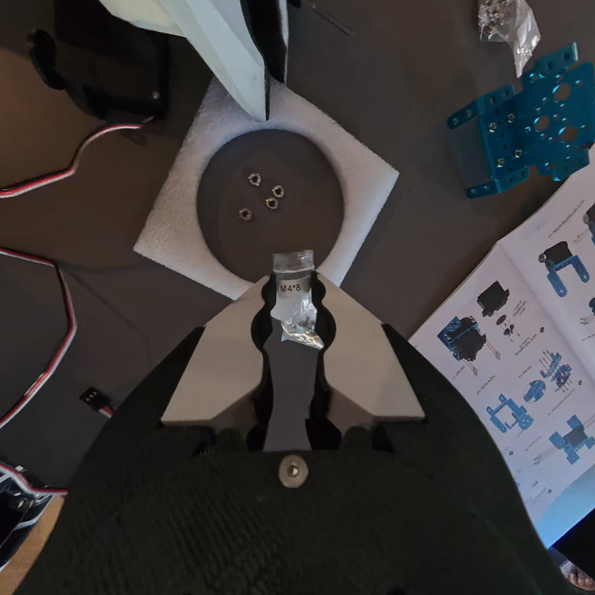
### how far the white foam square at (174, 231) from the spot at (452, 89)
A) 8.1 inches B) 1.0 inches C) 2.0 inches D) 4.0 inches
A

### How far is the white foam square at (174, 231) from where the picture was taken?
A) 5.7 inches B) 2.6 inches
A

### From this vantage point, how far off is the spot at (534, 382)?
A) 32.5 inches B) 9.2 inches C) 17.3 inches
B

### Which one is more distant from the lens: the spot at (310, 301) or the spot at (410, 183)?
A) the spot at (410, 183) B) the spot at (310, 301)
A

### Along the viewing direction, how far away is the spot at (573, 323)?
A) 2.8 inches B) 15.9 inches C) 4.9 inches D) 8.9 inches
D

### What depth does the camera see the spot at (416, 53) at?
A) 1.6 inches B) 3.1 inches C) 6.3 inches D) 12.5 inches
C

### Depth estimate for the spot at (452, 89), please.
A) 4.3 inches B) 6.6 inches
B

